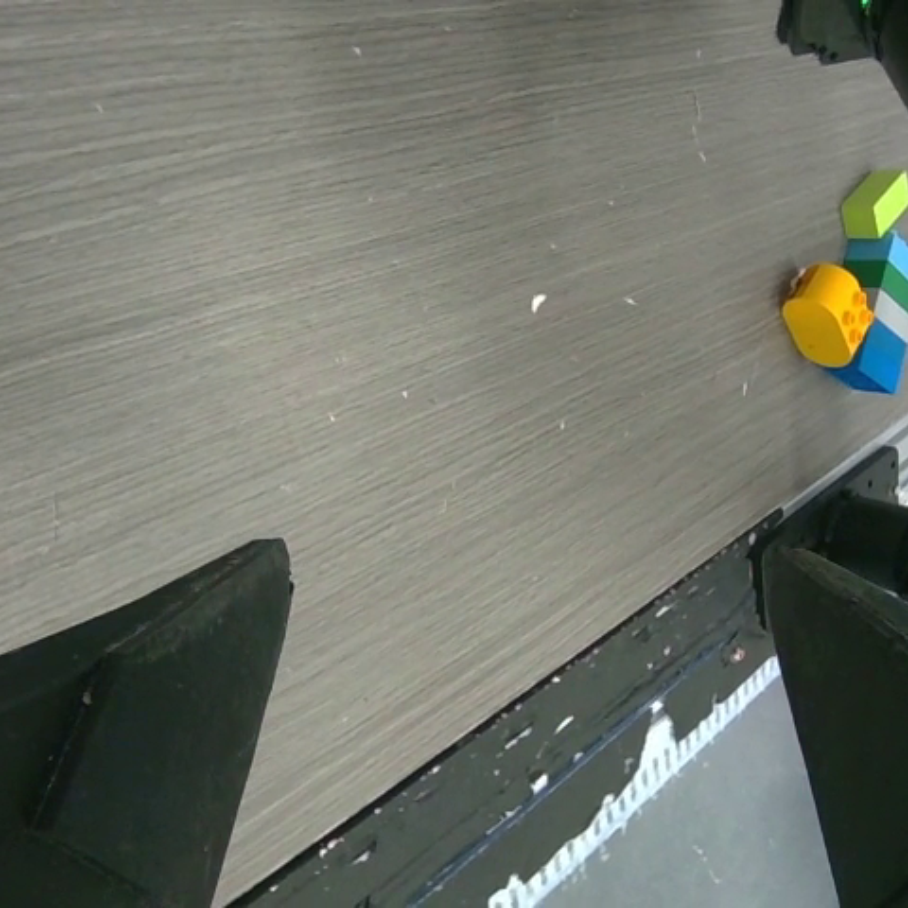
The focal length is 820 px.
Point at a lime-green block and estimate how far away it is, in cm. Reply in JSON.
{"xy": [878, 203], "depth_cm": 54.4}
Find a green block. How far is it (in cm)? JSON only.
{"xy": [878, 275], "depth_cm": 54.9}
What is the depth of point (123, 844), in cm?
9.0
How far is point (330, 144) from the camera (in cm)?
30.1
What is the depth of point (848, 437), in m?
0.621
